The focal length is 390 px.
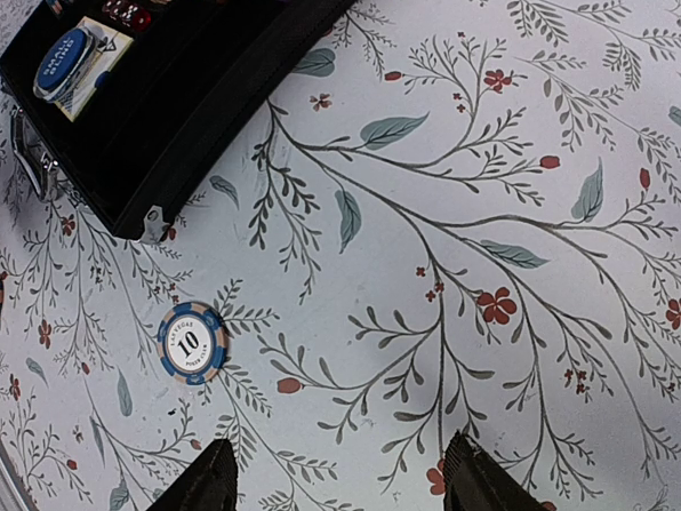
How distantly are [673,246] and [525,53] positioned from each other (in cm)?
11.8

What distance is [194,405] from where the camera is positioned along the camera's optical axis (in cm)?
17.0

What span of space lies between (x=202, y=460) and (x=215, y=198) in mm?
135

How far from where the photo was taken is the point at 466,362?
0.485 ft

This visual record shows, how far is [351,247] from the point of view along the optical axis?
0.166m

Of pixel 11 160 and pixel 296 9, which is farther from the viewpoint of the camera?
pixel 11 160

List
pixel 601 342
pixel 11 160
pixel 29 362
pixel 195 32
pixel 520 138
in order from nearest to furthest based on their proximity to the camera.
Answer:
pixel 601 342 → pixel 520 138 → pixel 195 32 → pixel 29 362 → pixel 11 160

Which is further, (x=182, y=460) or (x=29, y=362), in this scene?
(x=29, y=362)

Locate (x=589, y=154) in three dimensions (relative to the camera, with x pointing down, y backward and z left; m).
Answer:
(-0.046, -0.149, -0.113)

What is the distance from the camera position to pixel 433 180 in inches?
6.42

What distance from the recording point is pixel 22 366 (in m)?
0.204

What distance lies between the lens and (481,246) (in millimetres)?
154

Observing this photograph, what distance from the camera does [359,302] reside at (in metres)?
0.162

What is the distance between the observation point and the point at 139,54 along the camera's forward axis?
0.194m

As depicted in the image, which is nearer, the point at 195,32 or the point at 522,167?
the point at 522,167

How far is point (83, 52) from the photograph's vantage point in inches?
7.51

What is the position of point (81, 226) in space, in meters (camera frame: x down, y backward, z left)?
(-0.018, -0.207, 0.162)

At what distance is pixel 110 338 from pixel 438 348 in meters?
0.172

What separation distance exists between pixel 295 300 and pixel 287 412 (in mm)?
50

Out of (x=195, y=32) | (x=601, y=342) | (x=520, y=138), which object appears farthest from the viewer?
(x=195, y=32)

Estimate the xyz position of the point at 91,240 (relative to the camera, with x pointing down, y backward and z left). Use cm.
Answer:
(-0.9, -20.2, 15.0)

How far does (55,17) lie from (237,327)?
34.3 centimetres

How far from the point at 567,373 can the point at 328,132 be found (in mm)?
151
